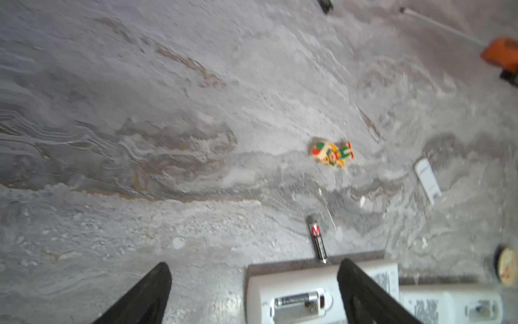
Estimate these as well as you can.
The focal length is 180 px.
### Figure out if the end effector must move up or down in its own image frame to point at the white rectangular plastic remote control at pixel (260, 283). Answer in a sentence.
The gripper should go down.

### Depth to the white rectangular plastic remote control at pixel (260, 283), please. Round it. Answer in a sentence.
Its depth is about 0.17m.

